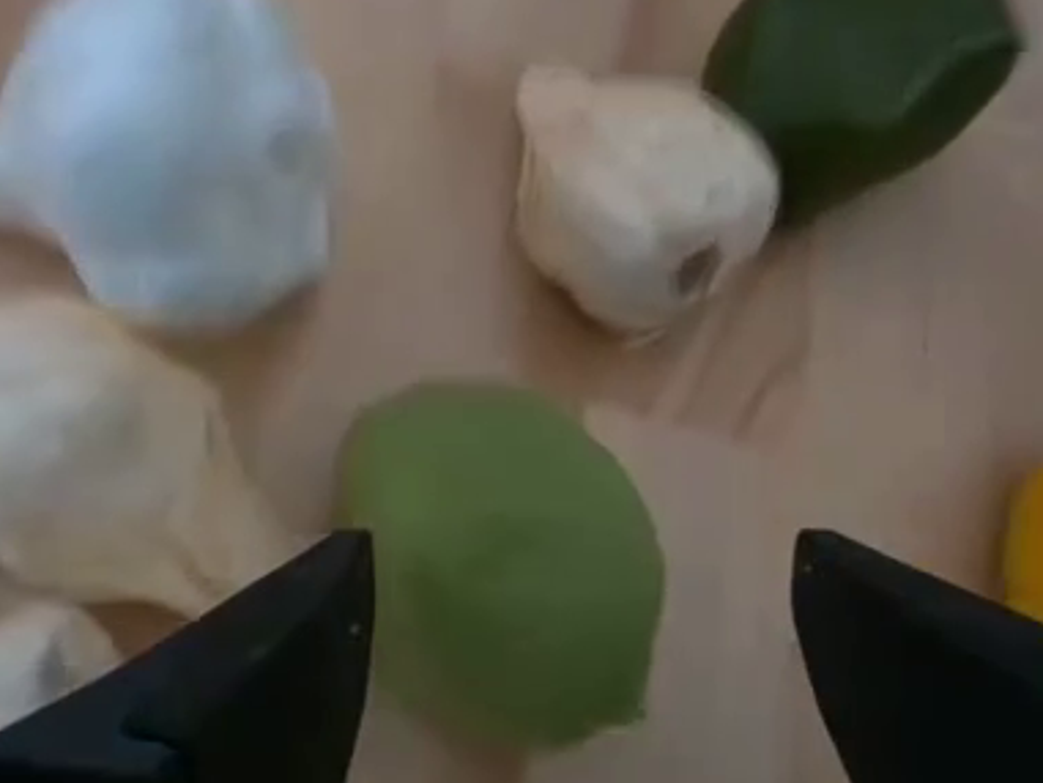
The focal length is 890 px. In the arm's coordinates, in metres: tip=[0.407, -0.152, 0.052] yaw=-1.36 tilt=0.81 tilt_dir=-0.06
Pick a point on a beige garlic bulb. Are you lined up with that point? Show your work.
Beige garlic bulb: pixel (69, 455)
Spot straight below the gripper: (556, 603)
Gap right in the image ≈ -0.071 m
Gap up in the image ≈ 0.023 m
Image right, in the arm's axes = (cos(yaw), sin(yaw)) = (cos(-1.36), sin(-1.36)) = (0.209, -0.978)
Image up, in the arm's axes = (-sin(yaw), cos(yaw)) = (0.978, 0.209)
Move = gap right · image right + gap up · image up = -0.071 · (0.209, -0.978) + 0.023 · (0.978, 0.209) = (0.008, 0.074) m
Goal = tip + move = (0.407, -0.152) + (0.008, 0.074) = (0.415, -0.078) m
Length of the move = √(0.008² + 0.074²) = 0.074 m
Lined up (within 0.02 m)? 0.074 ≥ 0.02, so no
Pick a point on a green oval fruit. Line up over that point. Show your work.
Green oval fruit: pixel (502, 559)
Spot straight below the gripper: (556, 603)
Gap right in the image ≈ -0.008 m
Gap up in the image ≈ 0.006 m
Image right, in the arm's axes = (cos(yaw), sin(yaw)) = (cos(-1.36), sin(-1.36)) = (0.209, -0.978)
Image up, in the arm's axes = (-sin(yaw), cos(yaw)) = (0.978, 0.209)
Move = gap right · image right + gap up · image up = -0.008 · (0.209, -0.978) + 0.006 · (0.978, 0.209) = (0.004, 0.009) m
Goal = tip + move = (0.407, -0.152) + (0.004, 0.009) = (0.411, -0.143) m
Length of the move = √(0.004² + 0.009²) = 0.010 m
Lined up to begin with (within 0.02 m)? 0.010 < 0.02, so yes
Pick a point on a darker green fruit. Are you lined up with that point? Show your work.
Darker green fruit: pixel (863, 53)
Spot straight below the gripper: (556, 603)
Gap right in the image ≈ 0.058 m
Gap up in the image ≈ 0.103 m
Image right, in the arm's axes = (cos(yaw), sin(yaw)) = (cos(-1.36), sin(-1.36)) = (0.209, -0.978)
Image up, in the arm's axes = (-sin(yaw), cos(yaw)) = (0.978, 0.209)
Move = gap right · image right + gap up · image up = 0.058 · (0.209, -0.978) + 0.103 · (0.978, 0.209) = (0.113, -0.035) m
Goal = tip + move = (0.407, -0.152) + (0.113, -0.035) = (0.520, -0.187) m
Length of the move = √(0.113² + (-0.035)²) = 0.118 m
Lined up (within 0.02 m)? 0.118 ≥ 0.02, so no
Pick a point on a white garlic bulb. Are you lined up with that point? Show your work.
White garlic bulb: pixel (165, 127)
Spot straight below the gripper: (556, 603)
Gap right in the image ≈ -0.060 m
Gap up in the image ≈ 0.061 m
Image right, in the arm's axes = (cos(yaw), sin(yaw)) = (cos(-1.36), sin(-1.36)) = (0.209, -0.978)
Image up, in the arm's axes = (-sin(yaw), cos(yaw)) = (0.978, 0.209)
Move = gap right · image right + gap up · image up = -0.060 · (0.209, -0.978) + 0.061 · (0.978, 0.209) = (0.047, 0.071) m
Goal = tip + move = (0.407, -0.152) + (0.047, 0.071) = (0.454, -0.081) m
Length of the move = √(0.047² + 0.071²) = 0.085 m
Lined up (within 0.02 m)? 0.085 ≥ 0.02, so no
